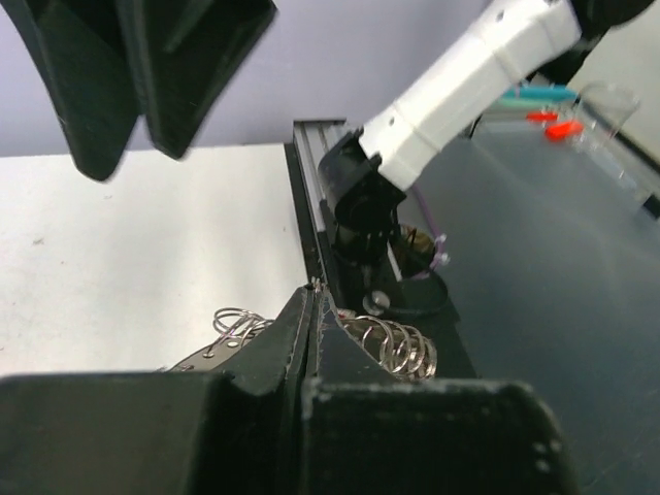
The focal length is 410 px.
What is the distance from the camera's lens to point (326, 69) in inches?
25.02

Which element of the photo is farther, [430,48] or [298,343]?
[430,48]

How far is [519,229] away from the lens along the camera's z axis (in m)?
0.563

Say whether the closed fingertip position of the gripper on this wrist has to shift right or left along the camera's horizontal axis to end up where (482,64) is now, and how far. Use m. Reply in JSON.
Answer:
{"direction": "right", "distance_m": 0.132}

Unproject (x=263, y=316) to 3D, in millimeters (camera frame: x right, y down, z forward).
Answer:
(-70, 69, 439)

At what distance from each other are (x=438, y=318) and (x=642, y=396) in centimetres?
21.4

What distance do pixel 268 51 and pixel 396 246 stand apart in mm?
350

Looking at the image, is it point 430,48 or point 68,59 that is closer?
point 68,59

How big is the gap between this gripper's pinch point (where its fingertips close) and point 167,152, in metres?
0.075

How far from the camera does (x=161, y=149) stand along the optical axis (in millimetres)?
145

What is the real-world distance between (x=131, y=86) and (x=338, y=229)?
12.09 inches

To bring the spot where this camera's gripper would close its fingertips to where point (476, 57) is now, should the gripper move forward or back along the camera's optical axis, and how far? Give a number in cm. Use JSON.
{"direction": "forward", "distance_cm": 18.3}

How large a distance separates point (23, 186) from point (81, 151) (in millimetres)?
496

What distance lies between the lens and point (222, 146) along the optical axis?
2.102 feet

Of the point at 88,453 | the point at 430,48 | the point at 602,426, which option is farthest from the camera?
the point at 430,48

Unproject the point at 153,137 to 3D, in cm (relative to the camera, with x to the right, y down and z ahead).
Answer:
(-6.2, -4.1, 14.3)

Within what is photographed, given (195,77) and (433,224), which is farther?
(433,224)

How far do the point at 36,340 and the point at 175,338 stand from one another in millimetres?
137

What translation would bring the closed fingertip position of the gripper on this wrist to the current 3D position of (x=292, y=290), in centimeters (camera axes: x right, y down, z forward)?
(-3.6, 2.6, 31.6)

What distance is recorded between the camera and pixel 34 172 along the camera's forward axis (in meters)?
0.569

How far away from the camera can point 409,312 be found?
0.441m

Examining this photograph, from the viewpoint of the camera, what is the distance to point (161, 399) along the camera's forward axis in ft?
0.107

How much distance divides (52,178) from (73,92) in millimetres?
487

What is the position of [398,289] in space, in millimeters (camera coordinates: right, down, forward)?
(81, 43, 467)

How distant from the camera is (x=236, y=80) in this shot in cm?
62.1

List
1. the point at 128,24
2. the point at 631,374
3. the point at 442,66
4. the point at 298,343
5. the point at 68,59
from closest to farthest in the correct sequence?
the point at 298,343
the point at 128,24
the point at 68,59
the point at 442,66
the point at 631,374

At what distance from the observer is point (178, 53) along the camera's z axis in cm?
14.7
